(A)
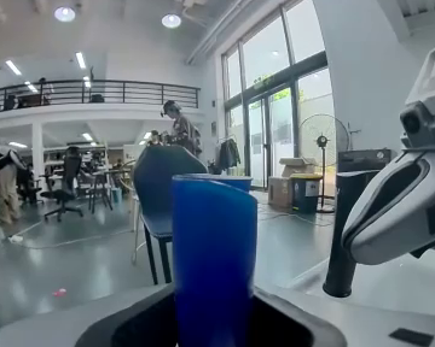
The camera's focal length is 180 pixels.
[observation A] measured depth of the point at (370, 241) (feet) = 0.3
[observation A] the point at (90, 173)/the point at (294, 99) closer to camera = point at (294, 99)
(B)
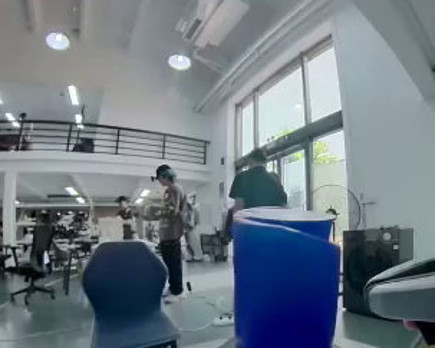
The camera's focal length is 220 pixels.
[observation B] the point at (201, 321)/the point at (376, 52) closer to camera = point at (201, 321)
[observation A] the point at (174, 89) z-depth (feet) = 19.3
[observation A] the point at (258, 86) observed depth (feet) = 14.3
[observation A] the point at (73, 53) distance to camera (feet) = 14.5
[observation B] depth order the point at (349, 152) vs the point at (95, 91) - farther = point at (95, 91)
